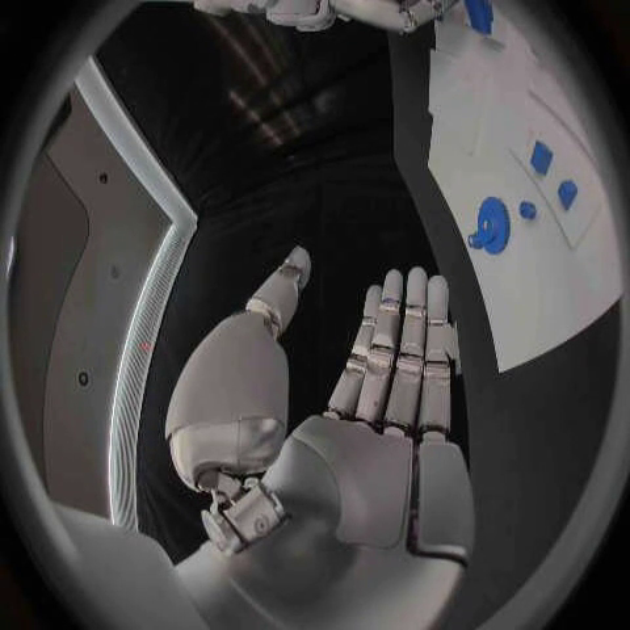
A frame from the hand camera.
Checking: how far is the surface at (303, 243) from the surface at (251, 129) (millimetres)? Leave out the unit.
813

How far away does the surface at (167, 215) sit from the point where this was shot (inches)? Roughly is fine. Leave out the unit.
49

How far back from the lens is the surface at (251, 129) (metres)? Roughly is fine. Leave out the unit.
0.91

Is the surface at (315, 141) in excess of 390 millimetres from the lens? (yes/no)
yes

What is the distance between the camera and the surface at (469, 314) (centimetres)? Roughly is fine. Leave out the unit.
26

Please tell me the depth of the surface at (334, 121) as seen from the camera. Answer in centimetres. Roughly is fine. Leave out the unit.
85

